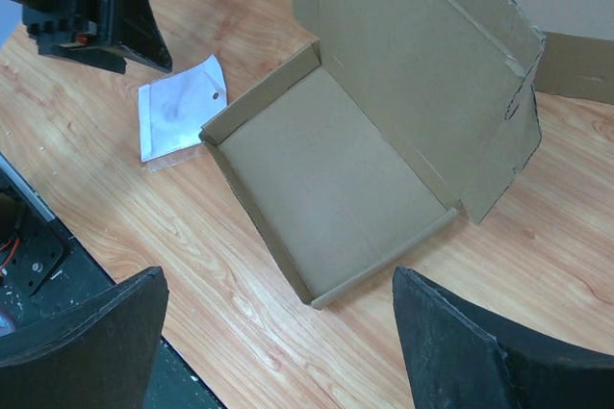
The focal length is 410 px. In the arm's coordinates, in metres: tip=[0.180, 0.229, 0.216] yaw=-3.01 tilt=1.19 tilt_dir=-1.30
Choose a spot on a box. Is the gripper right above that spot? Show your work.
Box: at (383, 134)
Spot straight below the gripper: (356, 318)
Offset right in the picture: about 0.033 m
Offset up in the picture: about 0.157 m
Picture right, in the arm's axes = (cos(yaw), sin(yaw)) = (cos(-3.01), sin(-3.01)) = (-0.991, -0.131)
Picture up, in the arm's axes = (-sin(yaw), cos(yaw)) = (0.131, -0.991)
Move = offset right * picture right + offset up * picture up = 0.033 * (-0.991, -0.131) + 0.157 * (0.131, -0.991) = (-0.012, -0.160) m
Goal = tip + move = (0.180, 0.229) + (-0.012, -0.160) = (0.168, 0.069) m
Distance to move = sqrt((-0.012)^2 + (-0.160)^2) = 0.160 m
Lined up (within 0.02 m)? 0.160 >= 0.02, so no
